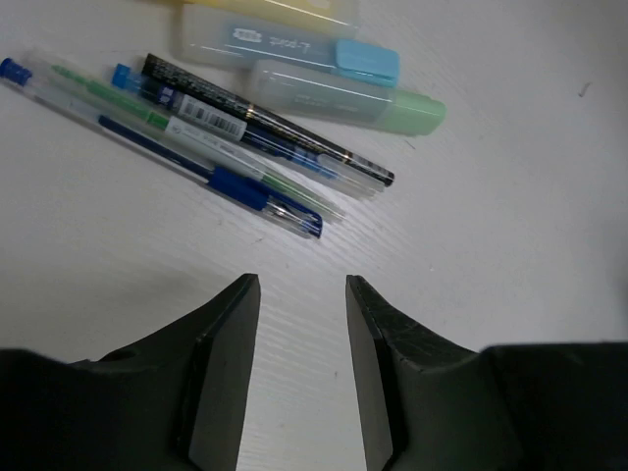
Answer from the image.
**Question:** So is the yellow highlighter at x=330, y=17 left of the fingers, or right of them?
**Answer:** Right

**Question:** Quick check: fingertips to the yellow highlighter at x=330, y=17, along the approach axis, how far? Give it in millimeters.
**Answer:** Roughly 127 millimeters

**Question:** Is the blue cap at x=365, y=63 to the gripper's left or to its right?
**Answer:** Right

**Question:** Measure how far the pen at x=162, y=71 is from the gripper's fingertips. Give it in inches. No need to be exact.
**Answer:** Roughly 4 inches

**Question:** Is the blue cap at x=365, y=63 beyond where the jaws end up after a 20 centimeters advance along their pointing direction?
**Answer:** No

